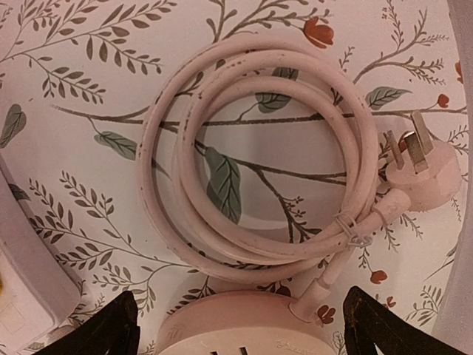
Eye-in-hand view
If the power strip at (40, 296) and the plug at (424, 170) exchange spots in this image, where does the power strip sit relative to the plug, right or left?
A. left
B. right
B

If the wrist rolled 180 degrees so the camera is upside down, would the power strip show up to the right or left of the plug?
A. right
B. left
A

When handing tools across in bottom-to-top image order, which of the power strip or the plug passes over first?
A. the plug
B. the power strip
B

